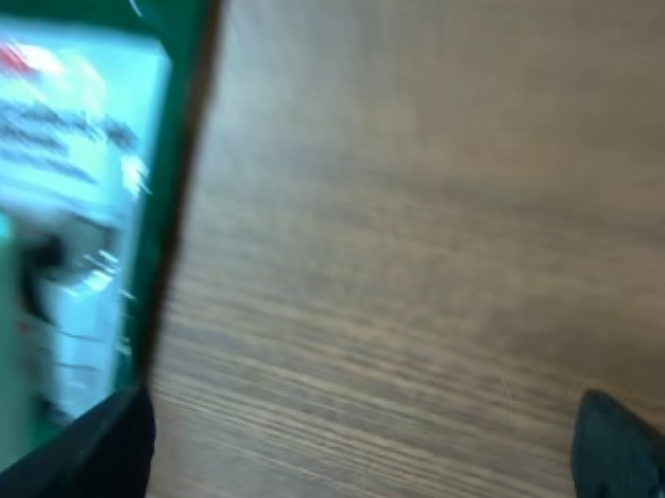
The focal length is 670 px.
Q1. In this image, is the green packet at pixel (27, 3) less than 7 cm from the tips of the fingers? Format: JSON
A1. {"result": false}

